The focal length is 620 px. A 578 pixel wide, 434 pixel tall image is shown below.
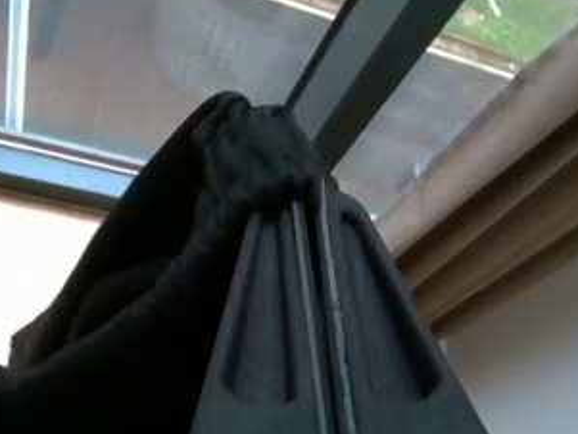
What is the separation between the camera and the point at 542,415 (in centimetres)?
126.9

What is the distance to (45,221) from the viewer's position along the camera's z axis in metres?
1.284

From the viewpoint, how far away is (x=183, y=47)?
133.3 centimetres

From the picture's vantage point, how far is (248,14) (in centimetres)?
125.6

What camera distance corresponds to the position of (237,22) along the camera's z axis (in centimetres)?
127.6
